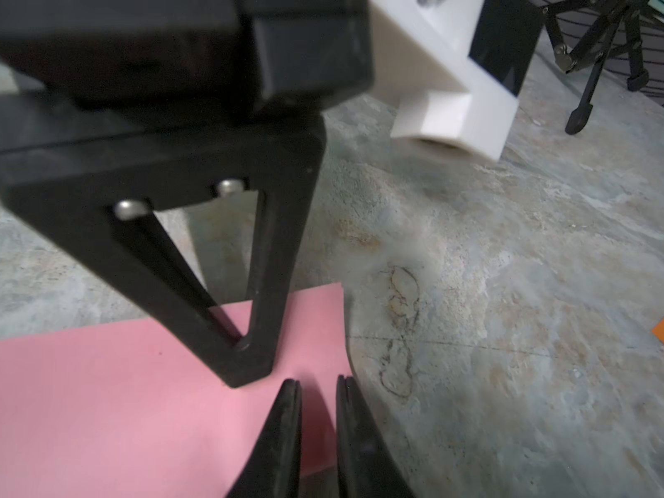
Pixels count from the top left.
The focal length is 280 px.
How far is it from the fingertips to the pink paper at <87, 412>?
75 millimetres
